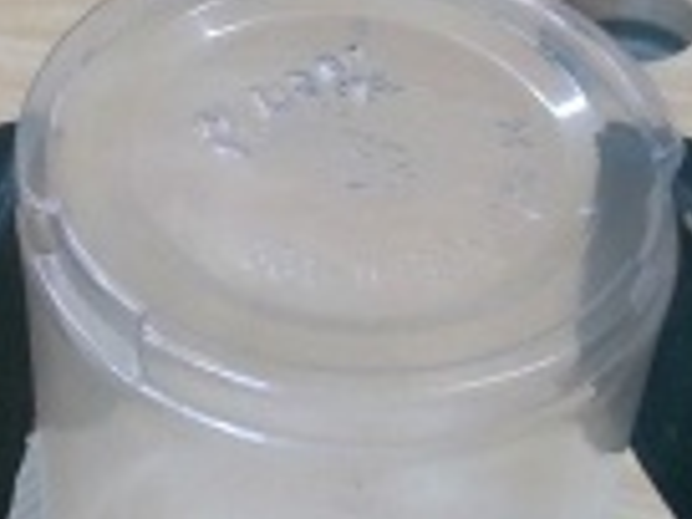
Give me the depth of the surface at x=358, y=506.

From the look of it, the surface at x=358, y=506 is 0.079 meters from the camera.

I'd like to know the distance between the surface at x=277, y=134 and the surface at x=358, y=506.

The actual distance between the surface at x=277, y=134 and the surface at x=358, y=506 is close to 0.029 meters.

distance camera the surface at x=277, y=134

The camera is separated from the surface at x=277, y=134 by 0.087 meters.

